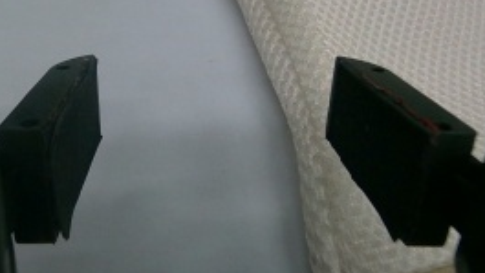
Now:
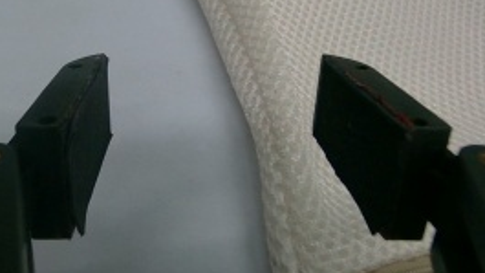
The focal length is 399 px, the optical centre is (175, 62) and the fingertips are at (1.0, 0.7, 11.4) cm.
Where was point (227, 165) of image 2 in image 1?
[263, 157]
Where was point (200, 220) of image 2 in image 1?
[234, 214]
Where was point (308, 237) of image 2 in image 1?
[352, 234]
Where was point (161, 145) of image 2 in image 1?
[192, 135]
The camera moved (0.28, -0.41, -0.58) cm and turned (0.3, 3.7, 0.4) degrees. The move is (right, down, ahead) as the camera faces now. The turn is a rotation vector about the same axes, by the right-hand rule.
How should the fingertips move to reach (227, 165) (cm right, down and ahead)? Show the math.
In image 1: (263, 157)
Lens distortion: small
Without the rotation = (263, 157) rotated by (-0.3, -3.7, -0.4) degrees = (237, 158)
Parallax in x = 237 − 227 = 10 px
Pixels from centre = 237 − 175 = 62 px
Depth = (focal length × move right − pixels from centre × move ahead) ÷ parallax = (399 × 0.28 − 62 × (-0.58)) ÷ 10 = (111.72 − (-35.96)) ÷ 10 = 147.68 ÷ 10 = 14.8 cm
Right of the camera = (x − centre x) × depth ÷ focal length = (227 − 175) × 14.8 ÷ 399 = 1.9 cm
Down from the camera = (y − centre y) × depth ÷ focal length = (165 − 62) × 14.8 ÷ 399 = 3.8 cm
Offset = (right, down, depth) − fingertips = (1.9, 3.8, 14.8) − (1.0, 0.7, 11.4) = (0.9, 3.1, 3.4) cm
Is that point where the fingertips would close? no
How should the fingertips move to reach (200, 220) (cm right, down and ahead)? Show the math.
In image 1: (234, 214)
Lens distortion: small
Without the rotation = (234, 214) rotated by (-0.3, -3.7, -0.4) degrees = (209, 215)
Parallax in x = 209 − 200 = 9 px, too small to triangulate
Depth ≈ 13.0 cm
Right of the camera = (x − centre x) × depth ÷ focal length = (200 − 175) × 13.0 ÷ 399 = 0.8 cm
Down from the camera = (y − centre y) × depth ÷ focal length = (220 − 62) × 13.0 ÷ 399 = 5.1 cm
Offset = (right, down, depth) − fingertips = (0.8, 5.1, 13.0) − (1.0, 0.7, 11.4) = (-0.2, 4.4, 1.6) cm
Is that point where the fingertips would close? no
